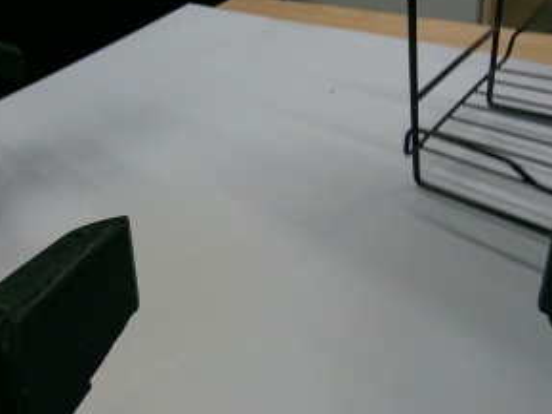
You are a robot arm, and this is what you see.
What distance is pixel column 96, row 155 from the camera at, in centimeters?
Roughly 39.7 centimeters
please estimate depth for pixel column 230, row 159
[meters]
Roughly 0.343 meters
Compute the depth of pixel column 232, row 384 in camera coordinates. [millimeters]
Roughly 208 millimeters
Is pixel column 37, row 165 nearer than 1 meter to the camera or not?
Yes
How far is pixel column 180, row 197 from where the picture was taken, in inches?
Roughly 12.7 inches
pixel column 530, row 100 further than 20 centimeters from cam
Yes
